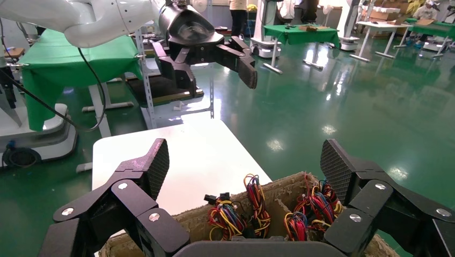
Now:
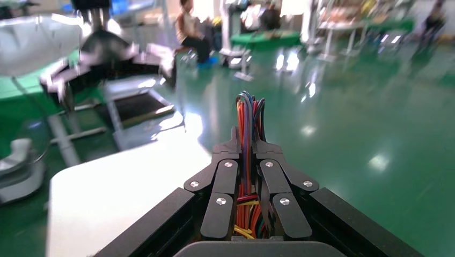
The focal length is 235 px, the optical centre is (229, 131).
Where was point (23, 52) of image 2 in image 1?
[97, 25]
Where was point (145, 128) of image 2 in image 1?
[174, 108]
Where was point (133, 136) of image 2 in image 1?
[162, 114]
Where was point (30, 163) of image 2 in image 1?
[66, 126]
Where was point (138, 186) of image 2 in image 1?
[173, 162]
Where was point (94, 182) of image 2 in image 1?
[132, 153]
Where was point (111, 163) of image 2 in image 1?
[148, 137]
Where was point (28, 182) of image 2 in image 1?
[63, 144]
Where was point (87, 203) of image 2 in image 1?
hidden
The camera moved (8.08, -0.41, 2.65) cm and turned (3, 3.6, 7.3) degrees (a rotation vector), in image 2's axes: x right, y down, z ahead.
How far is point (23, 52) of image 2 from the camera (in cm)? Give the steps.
In image 1: (97, 25)
Lens distortion: small
Corrected for the turn = (97, 25) rotated by (-3, -3.6, -7.3) degrees = (68, 54)
Parallax in x = 68 - 23 = 45 px
Pixels from centre = 68 - 229 = -161 px
Depth = (focal length * move right - pixels from centre * move ahead) / parallax = (235 * 8.08 - (-161) * 2.65) / 45 = (1898.8 - (-426.65)) / 45 = 2325.45 / 45 = 51.7 cm
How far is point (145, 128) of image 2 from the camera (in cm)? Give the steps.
In image 1: (174, 108)
Lens distortion: small
Corrected for the turn = (174, 108) rotated by (-3, -3.6, -7.3) degrees = (157, 128)
Parallax in x = 157 - 145 = 12 px
Pixels from centre = 157 - 229 = -72 px
Depth = (focal length * move right - pixels from centre * move ahead) / parallax = (235 * 8.08 - (-72) * 2.65) / 12 = (1898.8 - (-190.8)) / 12 = 2089.6 / 12 = 174.1 cm
